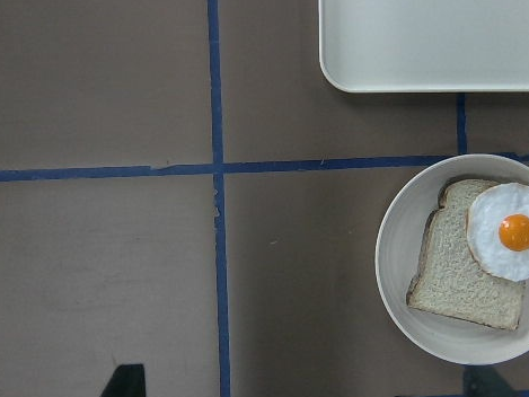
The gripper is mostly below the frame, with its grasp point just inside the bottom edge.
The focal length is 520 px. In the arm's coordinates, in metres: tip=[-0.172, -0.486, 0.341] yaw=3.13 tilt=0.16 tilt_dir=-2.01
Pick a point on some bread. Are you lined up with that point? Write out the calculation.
Bread: pixel (451, 287)
Spot straight below the gripper: (253, 261)
Offset right in the image ≈ 0.184 m
Offset up in the image ≈ -0.027 m
Image right, in the arm's axes = (cos(yaw), sin(yaw)) = (cos(3.13), sin(3.13)) = (-1.000, 0.012)
Image up, in the arm's axes = (-sin(yaw), cos(yaw)) = (-0.012, -1.000)
Move = offset right × image right + offset up × image up = 0.184 × (-1.000, 0.012) + (-0.027) × (-0.012, -1.000) = (-0.184, 0.029) m
New position = tip + move = (-0.172, -0.486) + (-0.184, 0.029) = (-0.356, -0.457) m
Distance to move = √((-0.184)² + 0.029²) = 0.186 m
Lined up (within 0.02 m)? 0.186 ≥ 0.02, so no
